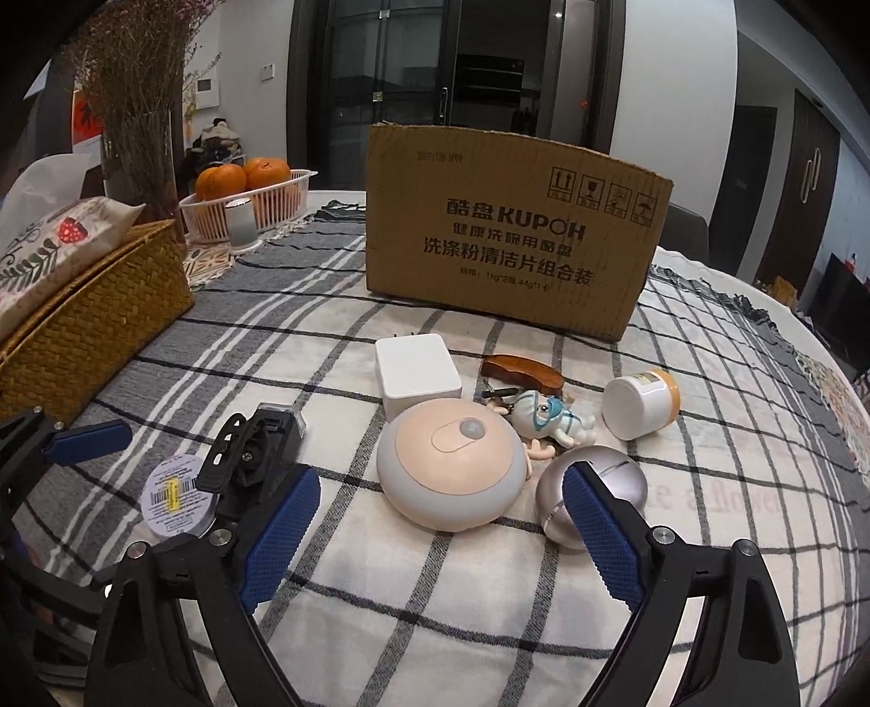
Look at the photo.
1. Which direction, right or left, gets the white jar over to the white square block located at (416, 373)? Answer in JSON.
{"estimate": "left"}
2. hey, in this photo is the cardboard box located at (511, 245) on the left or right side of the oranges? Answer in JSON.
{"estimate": "right"}
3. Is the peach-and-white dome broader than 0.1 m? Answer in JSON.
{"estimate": false}
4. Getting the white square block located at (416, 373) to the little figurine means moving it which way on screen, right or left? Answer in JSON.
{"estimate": "right"}
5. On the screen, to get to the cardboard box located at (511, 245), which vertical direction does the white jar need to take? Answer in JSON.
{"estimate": "up"}
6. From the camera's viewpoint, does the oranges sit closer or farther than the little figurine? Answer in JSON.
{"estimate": "farther"}
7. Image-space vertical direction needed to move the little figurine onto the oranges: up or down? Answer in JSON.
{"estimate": "up"}
